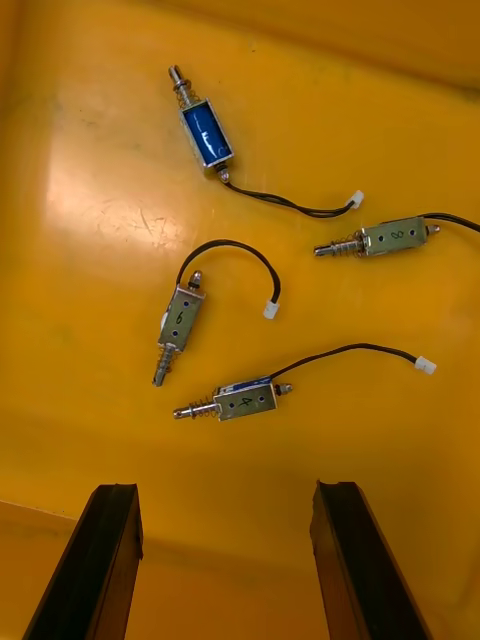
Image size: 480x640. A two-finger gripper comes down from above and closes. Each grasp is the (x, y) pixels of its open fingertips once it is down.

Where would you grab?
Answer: [[356, 206], [370, 278]]

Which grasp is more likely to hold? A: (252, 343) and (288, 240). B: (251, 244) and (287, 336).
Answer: A

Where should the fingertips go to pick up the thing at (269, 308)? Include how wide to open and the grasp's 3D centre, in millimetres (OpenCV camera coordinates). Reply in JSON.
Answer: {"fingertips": [[242, 290], [299, 292]], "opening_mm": 29, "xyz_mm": [20, -9, 197]}

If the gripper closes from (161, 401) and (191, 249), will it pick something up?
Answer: No

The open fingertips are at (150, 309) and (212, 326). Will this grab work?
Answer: Yes

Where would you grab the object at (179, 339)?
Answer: [[143, 313], [211, 340]]

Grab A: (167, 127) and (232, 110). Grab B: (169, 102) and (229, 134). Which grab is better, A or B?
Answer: A

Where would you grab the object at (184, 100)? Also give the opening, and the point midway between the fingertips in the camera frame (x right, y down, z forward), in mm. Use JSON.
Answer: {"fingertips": [[165, 145], [235, 110]], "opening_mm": 38, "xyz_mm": [-14, -89, 190]}

